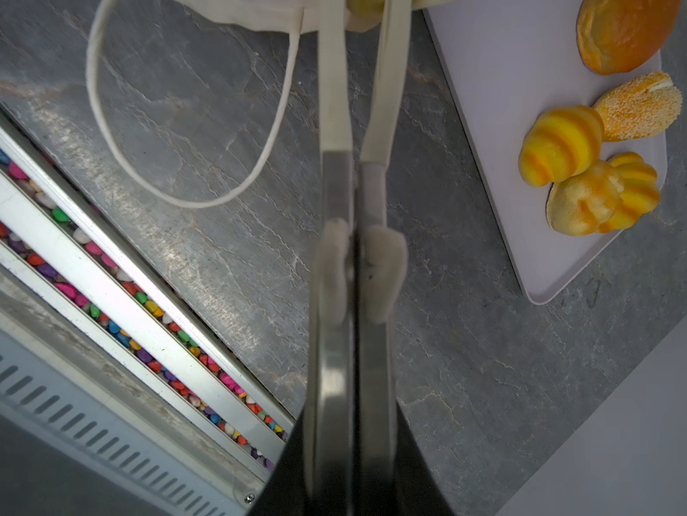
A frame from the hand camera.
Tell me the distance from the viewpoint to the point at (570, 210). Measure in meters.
0.308 m.

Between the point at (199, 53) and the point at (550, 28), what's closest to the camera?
The point at (199, 53).

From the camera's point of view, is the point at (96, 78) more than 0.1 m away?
Yes.

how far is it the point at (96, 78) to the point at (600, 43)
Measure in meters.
0.432 m.

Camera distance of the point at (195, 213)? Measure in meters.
0.221 m.

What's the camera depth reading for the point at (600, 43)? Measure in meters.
0.274 m.

